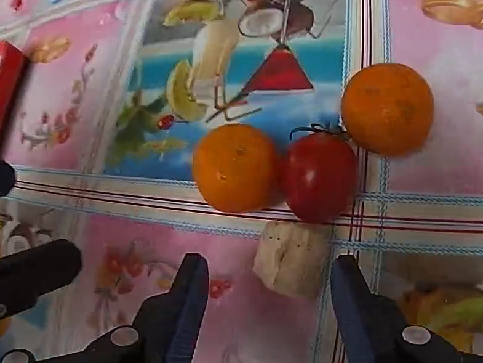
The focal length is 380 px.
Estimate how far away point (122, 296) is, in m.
0.163
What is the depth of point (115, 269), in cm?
16.9
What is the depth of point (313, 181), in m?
0.128
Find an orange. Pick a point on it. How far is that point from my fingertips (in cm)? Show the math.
Where the fingertips would meet: at (270, 270), depth ≈ 12.9 cm
Orange: at (388, 105), depth ≈ 12.7 cm
Forward = object depth - fingertip depth = 12.7 - 12.9 = -0.2 cm
Right of the fingertips ≈ 4.1 cm
Down from the fingertips ≈ -5.8 cm
Straight-line distance = √(forward² + right² + down²) = √((-0.2)² + 4.1² + (-5.8)²) = 7.1 cm
